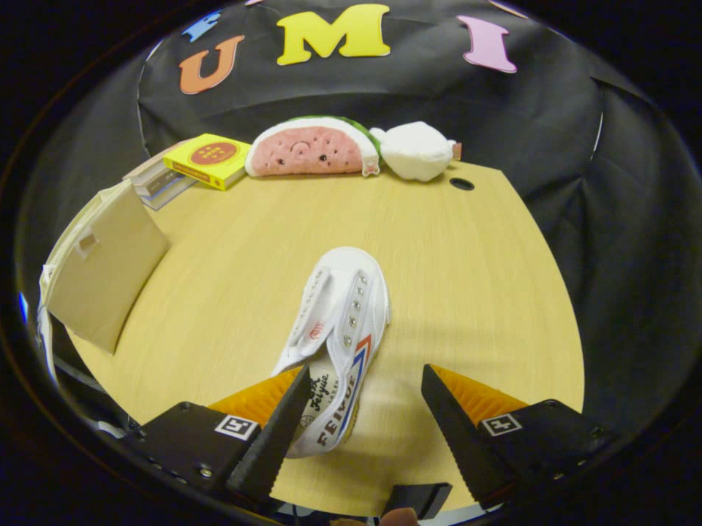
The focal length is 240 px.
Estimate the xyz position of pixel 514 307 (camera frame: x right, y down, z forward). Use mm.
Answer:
(207, 65, 243)

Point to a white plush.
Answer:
(416,150)

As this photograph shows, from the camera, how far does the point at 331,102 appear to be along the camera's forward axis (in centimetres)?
53.8

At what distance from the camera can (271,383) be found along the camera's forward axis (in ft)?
0.383

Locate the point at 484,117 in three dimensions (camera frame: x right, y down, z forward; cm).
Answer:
(38.0, -50.0, 47.7)

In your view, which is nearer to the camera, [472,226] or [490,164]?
[472,226]

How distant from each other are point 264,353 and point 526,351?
0.984 ft

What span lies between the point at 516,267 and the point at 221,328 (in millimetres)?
413

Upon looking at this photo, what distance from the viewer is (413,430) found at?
0.527 ft

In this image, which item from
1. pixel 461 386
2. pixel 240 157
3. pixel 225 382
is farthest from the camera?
pixel 240 157

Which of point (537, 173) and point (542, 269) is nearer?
point (542, 269)

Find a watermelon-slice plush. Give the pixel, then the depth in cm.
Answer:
(313,150), 41.6 cm

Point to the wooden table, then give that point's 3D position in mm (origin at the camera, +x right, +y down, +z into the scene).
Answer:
(466,292), at (142, 42, 265)

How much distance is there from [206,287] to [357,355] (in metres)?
0.244

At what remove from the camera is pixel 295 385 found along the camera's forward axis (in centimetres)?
11.6

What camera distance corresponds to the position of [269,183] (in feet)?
1.548

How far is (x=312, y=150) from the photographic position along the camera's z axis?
41.7cm

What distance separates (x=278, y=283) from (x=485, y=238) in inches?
12.40

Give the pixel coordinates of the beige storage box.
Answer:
(104, 270)

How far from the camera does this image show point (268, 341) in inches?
9.28

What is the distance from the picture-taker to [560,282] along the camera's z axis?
0.259 meters
